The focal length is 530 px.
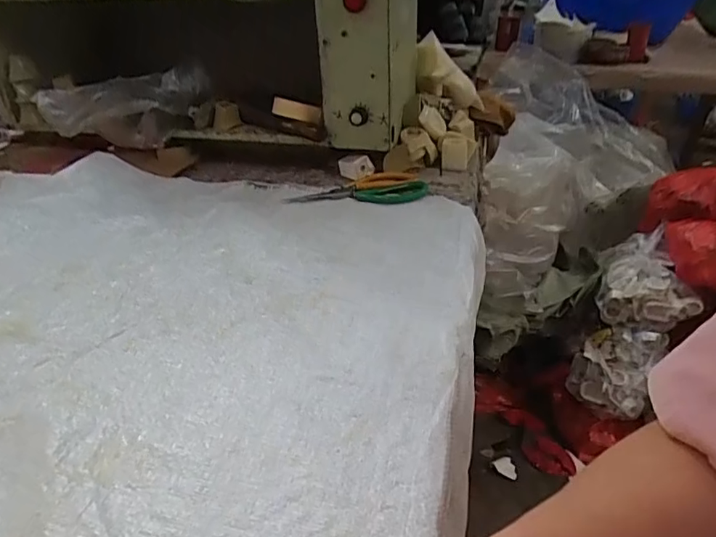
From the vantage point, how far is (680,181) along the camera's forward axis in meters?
1.238

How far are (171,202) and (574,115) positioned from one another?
3.829 feet

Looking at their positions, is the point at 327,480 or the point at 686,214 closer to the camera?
the point at 327,480

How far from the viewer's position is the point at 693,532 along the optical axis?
0.255 metres

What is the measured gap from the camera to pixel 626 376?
1.154 m

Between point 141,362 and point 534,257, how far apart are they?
988 millimetres

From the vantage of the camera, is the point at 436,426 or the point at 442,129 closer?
the point at 436,426

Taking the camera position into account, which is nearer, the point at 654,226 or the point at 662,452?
the point at 662,452

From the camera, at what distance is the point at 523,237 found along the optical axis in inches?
47.68

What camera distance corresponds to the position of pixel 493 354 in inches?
47.33

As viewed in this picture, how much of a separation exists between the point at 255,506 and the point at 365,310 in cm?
21.5

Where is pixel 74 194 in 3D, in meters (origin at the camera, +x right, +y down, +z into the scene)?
(-0.388, -0.102, 0.721)

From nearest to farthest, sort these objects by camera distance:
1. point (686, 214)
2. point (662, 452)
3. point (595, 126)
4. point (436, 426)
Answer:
point (662, 452), point (436, 426), point (686, 214), point (595, 126)

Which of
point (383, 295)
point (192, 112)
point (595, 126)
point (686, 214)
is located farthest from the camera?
point (595, 126)

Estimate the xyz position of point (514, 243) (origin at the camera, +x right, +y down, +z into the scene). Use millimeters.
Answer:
(358, -57, 1205)

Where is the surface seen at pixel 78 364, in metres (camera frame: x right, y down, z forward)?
(-0.231, 0.079, 0.434)

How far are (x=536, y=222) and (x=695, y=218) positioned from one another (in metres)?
0.353

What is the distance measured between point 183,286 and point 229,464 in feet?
0.789

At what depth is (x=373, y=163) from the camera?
2.569 feet

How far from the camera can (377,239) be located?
0.607 m

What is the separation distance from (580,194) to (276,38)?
844mm

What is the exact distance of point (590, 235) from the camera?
4.677 feet

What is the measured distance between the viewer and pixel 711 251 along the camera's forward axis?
3.653ft
